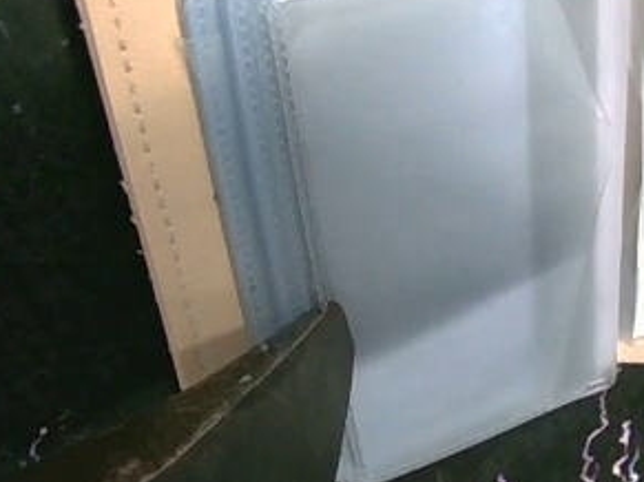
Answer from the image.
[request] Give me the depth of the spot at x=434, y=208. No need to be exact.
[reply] 6 inches
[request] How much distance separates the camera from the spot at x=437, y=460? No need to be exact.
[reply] 8 inches
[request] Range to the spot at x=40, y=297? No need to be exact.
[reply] 6 inches
